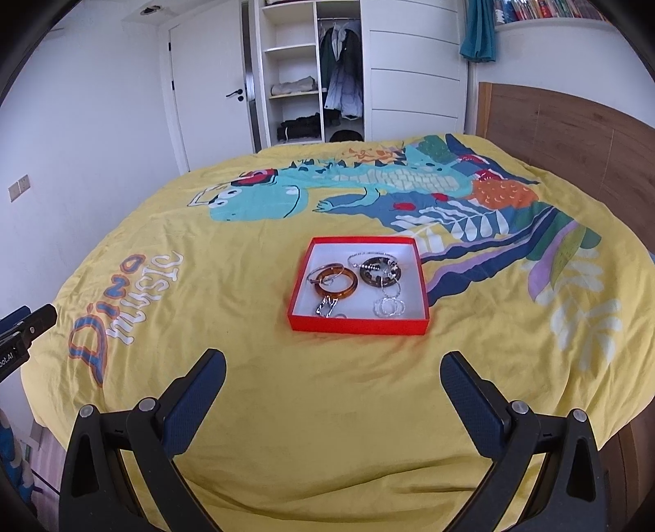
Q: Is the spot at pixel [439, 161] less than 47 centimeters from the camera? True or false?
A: false
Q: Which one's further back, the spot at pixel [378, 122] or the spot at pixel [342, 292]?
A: spot at pixel [378, 122]
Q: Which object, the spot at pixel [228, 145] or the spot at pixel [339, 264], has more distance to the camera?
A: spot at pixel [228, 145]
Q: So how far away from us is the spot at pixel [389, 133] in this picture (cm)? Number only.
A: 148.1
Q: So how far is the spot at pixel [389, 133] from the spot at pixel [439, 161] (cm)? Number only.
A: 71.2
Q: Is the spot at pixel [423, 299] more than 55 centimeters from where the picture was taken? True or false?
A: false
